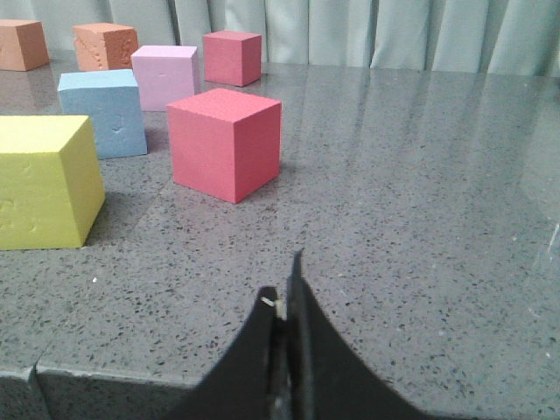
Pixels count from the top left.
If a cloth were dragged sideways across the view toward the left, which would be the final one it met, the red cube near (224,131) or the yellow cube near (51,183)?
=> The yellow cube.
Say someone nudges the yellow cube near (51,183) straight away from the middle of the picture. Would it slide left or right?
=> Left.
